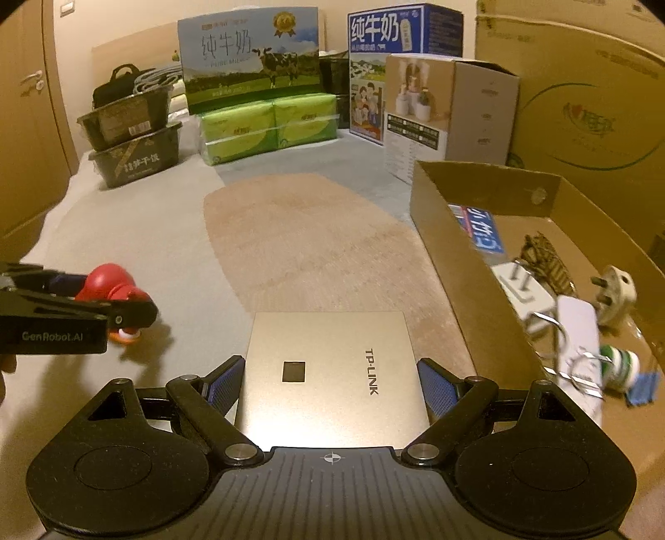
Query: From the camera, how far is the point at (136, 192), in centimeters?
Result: ~44.5 centimeters.
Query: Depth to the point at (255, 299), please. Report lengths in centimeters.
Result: ~24.3 centimeters.
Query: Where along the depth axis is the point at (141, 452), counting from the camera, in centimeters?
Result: ~4.9 centimeters.
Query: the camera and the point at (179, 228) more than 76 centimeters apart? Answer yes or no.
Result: No.
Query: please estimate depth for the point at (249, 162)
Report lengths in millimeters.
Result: ~493 millimeters.
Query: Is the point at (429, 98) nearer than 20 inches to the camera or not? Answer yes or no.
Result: Yes.
